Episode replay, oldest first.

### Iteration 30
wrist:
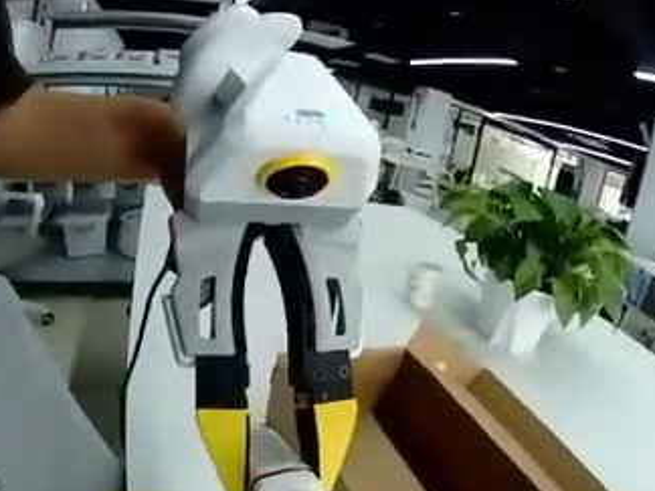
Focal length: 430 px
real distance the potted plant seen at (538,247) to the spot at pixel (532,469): 35.9 cm
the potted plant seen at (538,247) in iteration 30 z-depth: 63.6 cm

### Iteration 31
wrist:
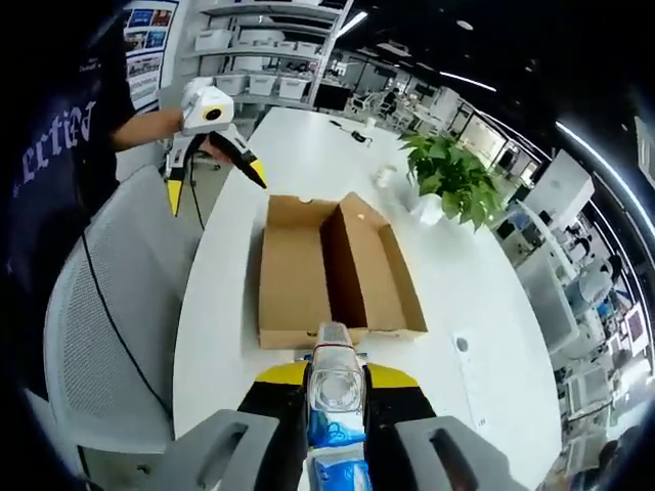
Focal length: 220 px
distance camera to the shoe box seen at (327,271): 45.2 cm
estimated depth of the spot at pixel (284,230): 48.5 cm
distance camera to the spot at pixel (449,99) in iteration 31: 432.4 cm

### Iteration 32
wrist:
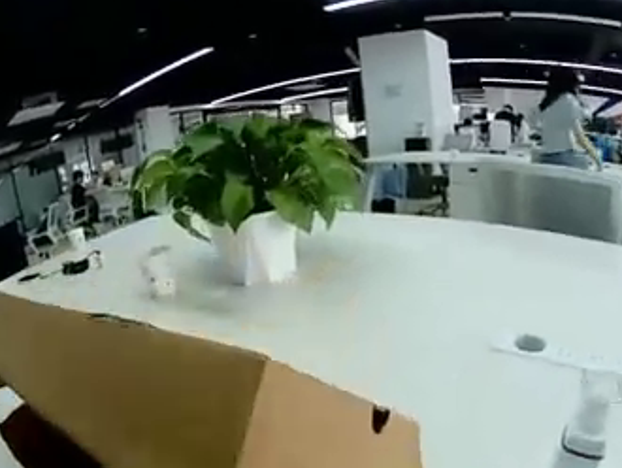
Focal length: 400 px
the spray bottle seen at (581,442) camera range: 15.8 cm
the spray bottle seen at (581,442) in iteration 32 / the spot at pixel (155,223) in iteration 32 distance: 164.8 cm
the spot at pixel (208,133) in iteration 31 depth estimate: 24.9 cm

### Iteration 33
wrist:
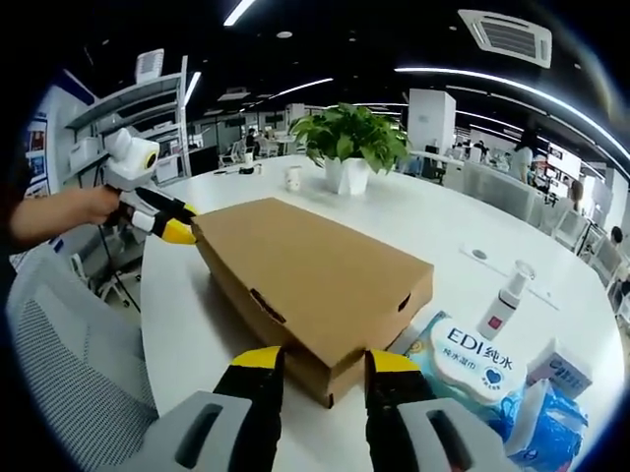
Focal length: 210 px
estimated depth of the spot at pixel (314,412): 15.2 cm
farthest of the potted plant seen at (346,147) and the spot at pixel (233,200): the spot at pixel (233,200)
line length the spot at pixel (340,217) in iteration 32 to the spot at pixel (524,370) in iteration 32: 83.6 cm
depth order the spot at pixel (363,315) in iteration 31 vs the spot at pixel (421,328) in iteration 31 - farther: the spot at pixel (421,328) in iteration 31
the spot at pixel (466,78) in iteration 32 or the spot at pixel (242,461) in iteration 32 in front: the spot at pixel (242,461) in iteration 32
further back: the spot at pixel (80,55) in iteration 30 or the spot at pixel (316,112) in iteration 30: the spot at pixel (80,55) in iteration 30
